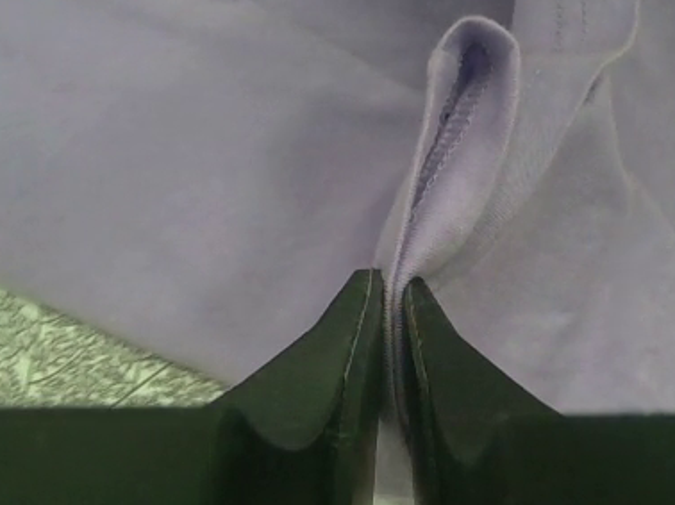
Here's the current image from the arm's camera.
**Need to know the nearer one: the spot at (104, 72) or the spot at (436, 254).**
The spot at (436, 254).

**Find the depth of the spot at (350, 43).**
9.1 in.

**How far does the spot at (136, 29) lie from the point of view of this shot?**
8.8 in.

